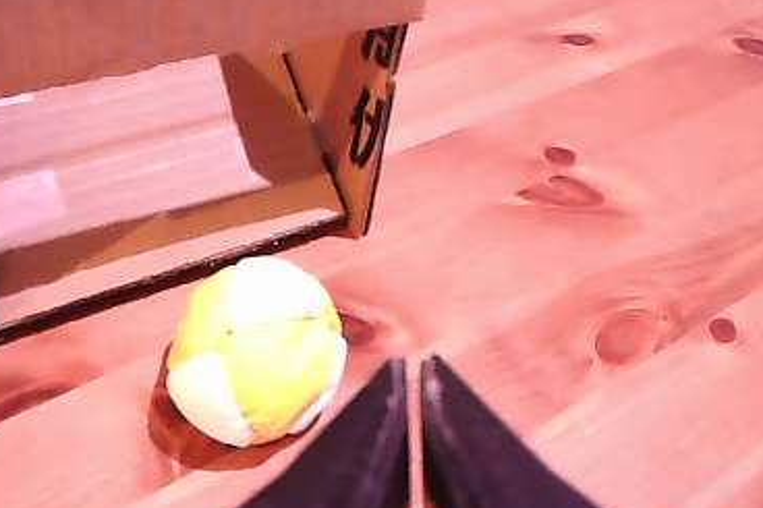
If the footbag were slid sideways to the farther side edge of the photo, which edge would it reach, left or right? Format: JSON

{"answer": "right"}

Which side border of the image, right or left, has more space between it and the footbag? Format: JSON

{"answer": "right"}

